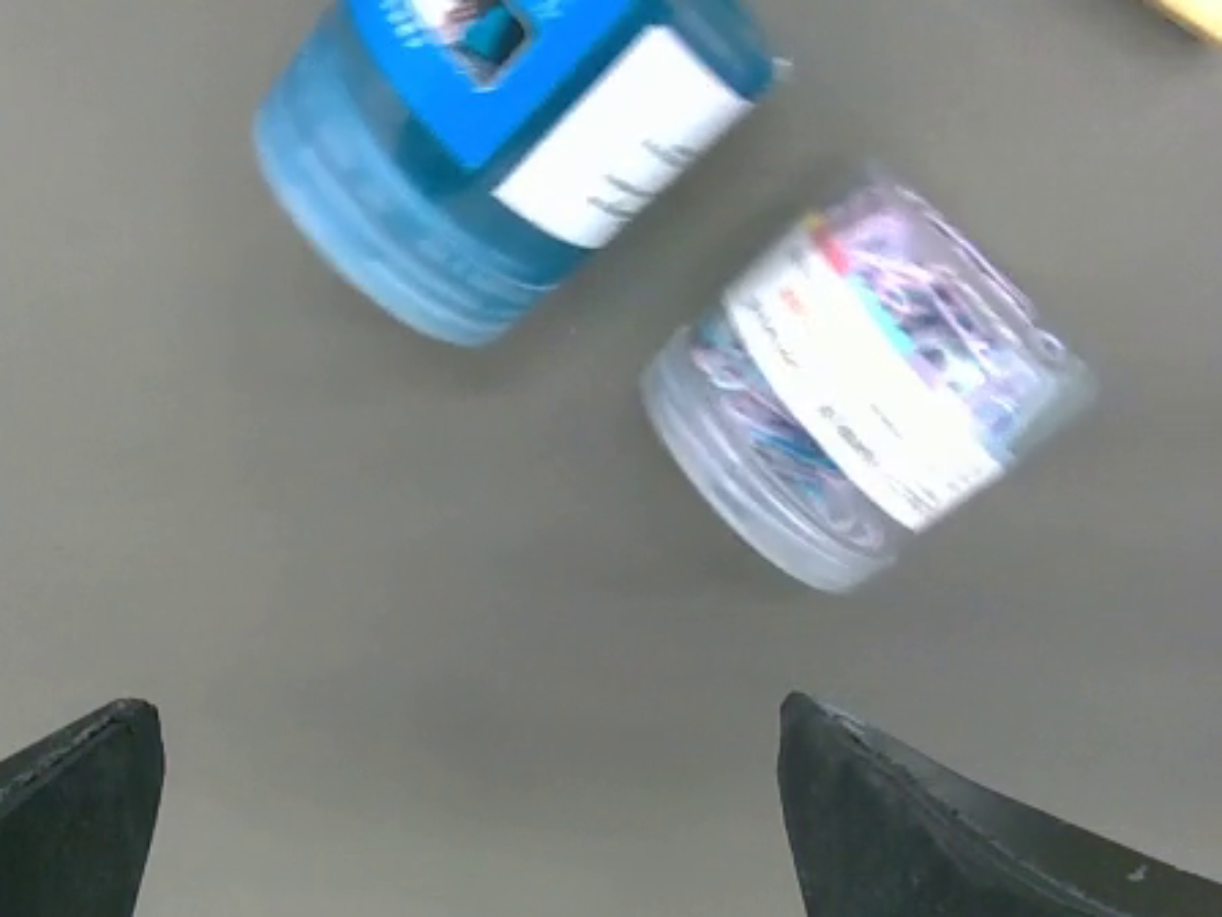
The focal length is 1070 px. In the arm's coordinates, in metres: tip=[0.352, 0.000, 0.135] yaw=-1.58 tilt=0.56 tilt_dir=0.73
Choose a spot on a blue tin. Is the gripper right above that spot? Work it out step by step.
Blue tin: pixel (503, 91)
Spot straight below the gripper: (671, 459)
Offset right in the picture: about -0.016 m
Offset up in the picture: about 0.080 m
Picture right, in the arm's axes = (cos(yaw), sin(yaw)) = (cos(-1.58), sin(-1.58)) = (-0.009, -1.000)
Picture up, in the arm's axes = (-sin(yaw), cos(yaw)) = (1.000, -0.009)
Move = offset right * picture right + offset up * picture up = -0.016 * (-0.009, -1.000) + 0.080 * (1.000, -0.009) = (0.080, 0.015) m
New position = tip + move = (0.352, 0.000) + (0.080, 0.015) = (0.432, 0.015) m
Distance to move = sqrt(0.080^2 + 0.015^2) = 0.081 m
Lined up (within 0.02 m)? 0.081 >= 0.02, so no
